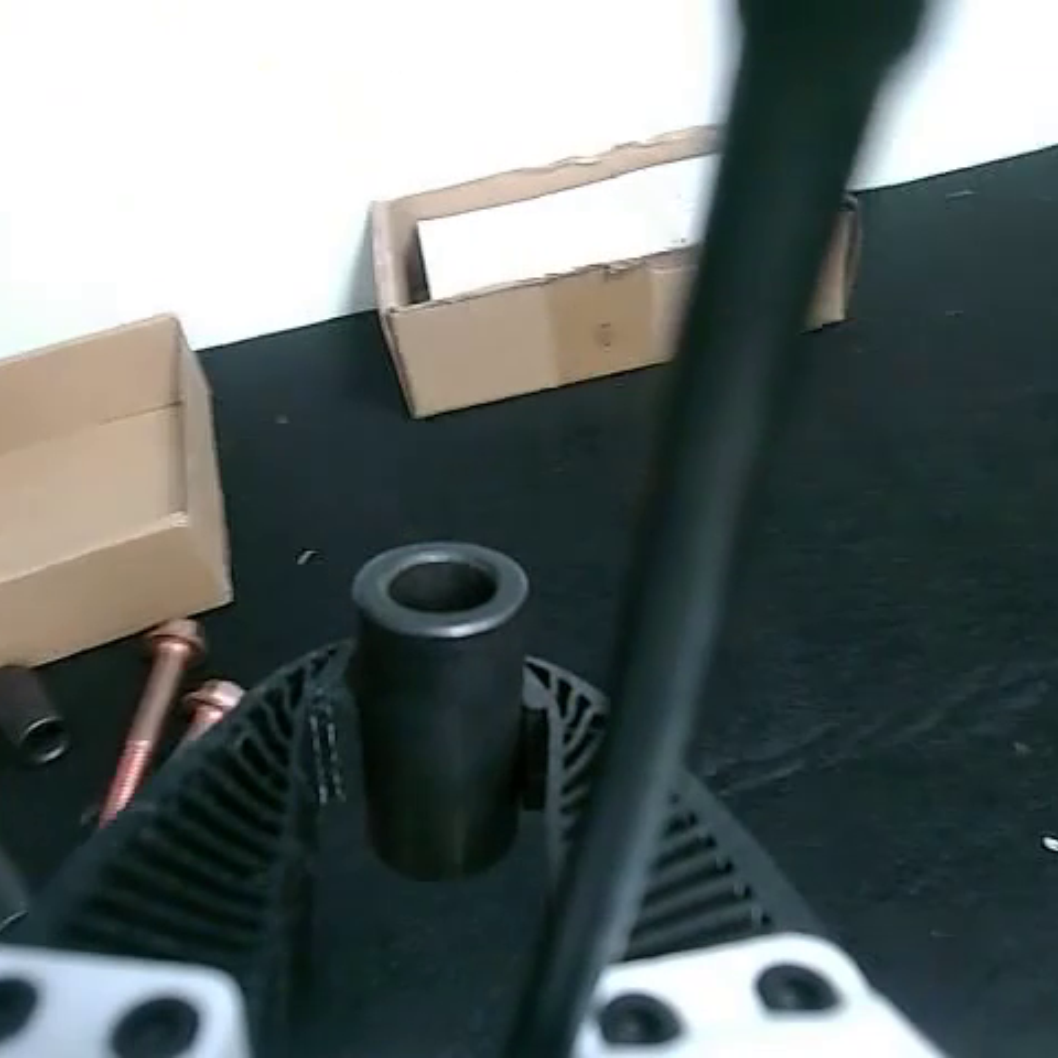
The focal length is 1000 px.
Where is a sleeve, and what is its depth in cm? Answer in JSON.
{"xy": [437, 640], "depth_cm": 10.1}
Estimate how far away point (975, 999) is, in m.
0.206
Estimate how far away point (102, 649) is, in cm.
31.9
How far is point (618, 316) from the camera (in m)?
0.371
